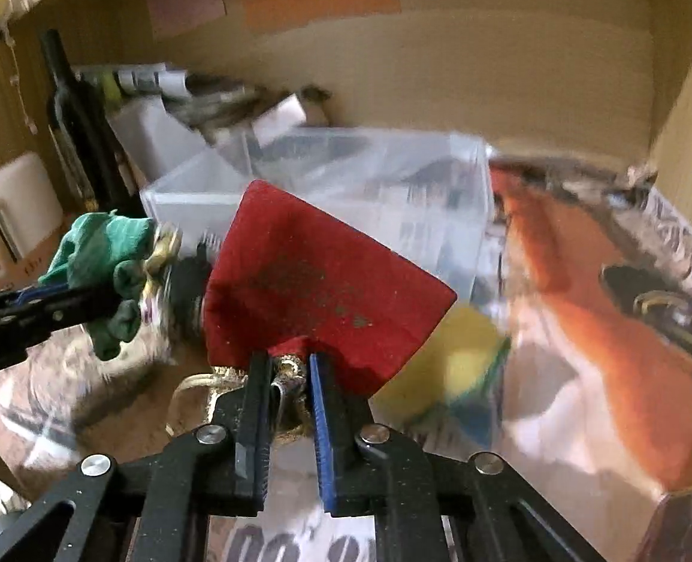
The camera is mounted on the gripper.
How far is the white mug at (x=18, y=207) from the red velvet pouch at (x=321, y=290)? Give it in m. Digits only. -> 0.441
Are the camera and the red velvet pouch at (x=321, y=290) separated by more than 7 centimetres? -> Yes
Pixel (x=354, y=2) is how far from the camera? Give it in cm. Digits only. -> 34.8
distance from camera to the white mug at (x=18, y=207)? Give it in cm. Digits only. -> 30.9
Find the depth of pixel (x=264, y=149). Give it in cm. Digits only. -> 38.1
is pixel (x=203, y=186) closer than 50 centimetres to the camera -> Yes
